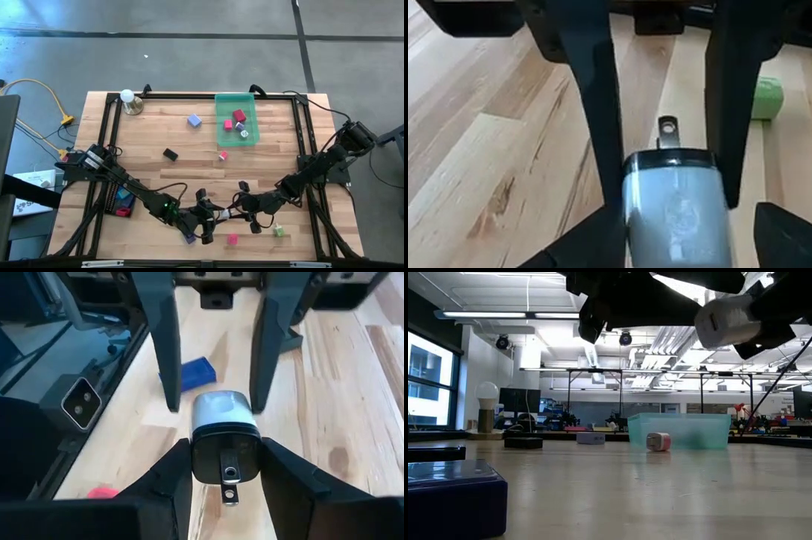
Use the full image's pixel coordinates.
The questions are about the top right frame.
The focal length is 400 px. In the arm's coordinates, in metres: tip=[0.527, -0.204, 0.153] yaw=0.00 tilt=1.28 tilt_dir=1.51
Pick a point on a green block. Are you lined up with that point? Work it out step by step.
Green block: at (766, 97)
Spot straight below the gripper: (691, 225)
Offset right in the picture ≈ 0.094 m
Offset up in the picture ≈ 0.211 m
Picture right, in the arm's axes = (cos(yaw), sin(yaw)) = (cos(0.00), sin(0.00)) = (1.000, 0.000)
Picture up, in the arm's axes = (-sin(yaw), cos(yaw)) = (0.000, 1.000)
Move = offset right × picture right + offset up × picture up = 0.094 × (1.000, 0.000) + 0.211 × (0.000, 1.000) = (0.094, 0.211) m
Goal = tip + move = (0.527, -0.204) + (0.094, 0.211) = (0.621, 0.007) m
Distance to move = √(0.094² + 0.211²) = 0.231 m
Lined up (within 0.02 m)? 0.231 ≥ 0.02, so no
